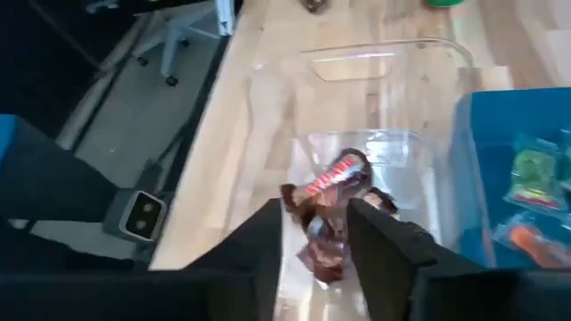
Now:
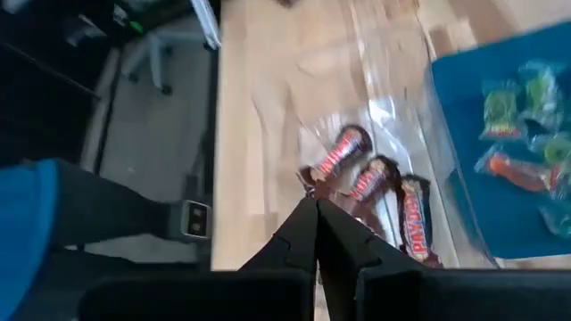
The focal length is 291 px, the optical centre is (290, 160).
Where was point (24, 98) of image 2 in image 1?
[24, 52]
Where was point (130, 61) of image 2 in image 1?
[145, 44]
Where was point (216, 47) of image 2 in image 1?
[226, 35]
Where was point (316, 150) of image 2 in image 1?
[306, 169]
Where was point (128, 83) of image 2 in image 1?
[136, 65]
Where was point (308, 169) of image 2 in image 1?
[290, 189]
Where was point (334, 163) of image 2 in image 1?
[323, 188]
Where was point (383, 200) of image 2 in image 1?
hidden
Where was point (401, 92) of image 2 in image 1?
[418, 127]
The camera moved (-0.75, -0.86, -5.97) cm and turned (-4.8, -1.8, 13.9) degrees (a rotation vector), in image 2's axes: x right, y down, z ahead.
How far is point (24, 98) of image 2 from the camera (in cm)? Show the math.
In image 1: (24, 52)
Lens distortion: small
With the camera's turn undone = (24, 52) rotated by (4.8, 1.8, -13.9) degrees = (13, 94)
Shift in x = 13 - 24 = -11 px
Pixels from centre = 13 - 290 = -277 px
Depth = (focal length × move right - pixels from centre × move ahead) / shift = (291 × (-0.75) - (-277) × (-5.97)) / (-11) = (-218.25 - 1653.69) / (-11) = -1871.94 / (-11) = 170.2 cm
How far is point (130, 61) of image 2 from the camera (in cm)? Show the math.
In image 1: (145, 44)
Lens distortion: small
With the camera's turn undone = (145, 44) rotated by (4.8, 1.8, -13.9) degrees = (125, 56)
Shift in x = 125 - 130 = -5 px, too small to triangulate
Depth by eye ≈ 208.9 cm
